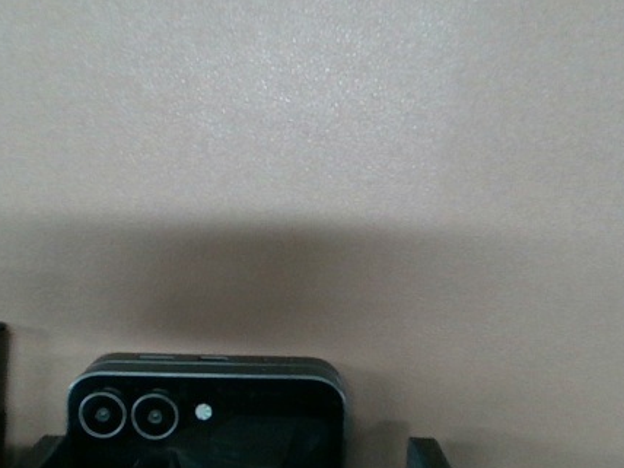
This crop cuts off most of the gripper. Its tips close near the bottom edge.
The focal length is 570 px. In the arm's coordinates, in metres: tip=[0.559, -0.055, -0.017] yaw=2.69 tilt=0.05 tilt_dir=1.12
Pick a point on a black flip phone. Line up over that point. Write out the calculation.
Black flip phone: at (207, 455)
Going straight down, the gripper lands at: (241, 450)
Offset right in the picture ≈ -0.007 m
Offset up in the picture ≈ 0.010 m
Picture right, in the arm's axes = (cos(yaw), sin(yaw)) = (cos(2.69), sin(2.69)) = (-0.900, 0.436)
Picture up, in the arm's axes = (-sin(yaw), cos(yaw)) = (-0.436, -0.900)
Move = offset right × picture right + offset up × picture up = -0.007 × (-0.900, 0.436) + 0.010 × (-0.436, -0.900) = (0.002, -0.012) m
Goal = tip + move = (0.559, -0.055) + (0.002, -0.012) = (0.561, -0.067) m
Distance to move = √(0.002² + (-0.012)²) = 0.012 m
Lined up before the move (within 0.02 m)? 0.012 < 0.02, so yes
